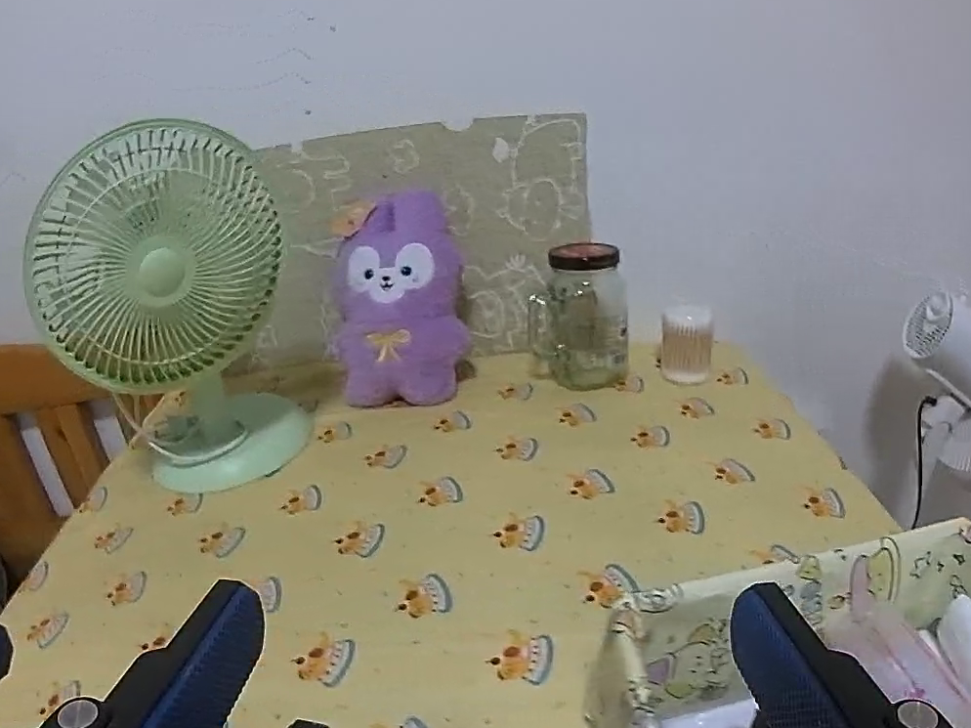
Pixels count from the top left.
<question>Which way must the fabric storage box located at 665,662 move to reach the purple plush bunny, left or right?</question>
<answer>left</answer>
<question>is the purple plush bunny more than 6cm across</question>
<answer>Yes</answer>
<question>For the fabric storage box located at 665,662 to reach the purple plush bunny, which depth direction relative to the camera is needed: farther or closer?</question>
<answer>farther</answer>
